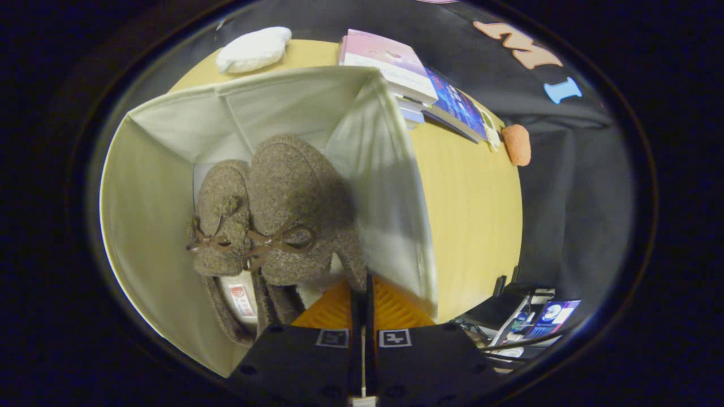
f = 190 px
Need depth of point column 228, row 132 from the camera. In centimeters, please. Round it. 11
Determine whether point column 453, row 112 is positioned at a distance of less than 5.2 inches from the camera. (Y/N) N.
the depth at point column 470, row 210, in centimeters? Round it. 38
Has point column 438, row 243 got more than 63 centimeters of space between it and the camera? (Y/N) N.
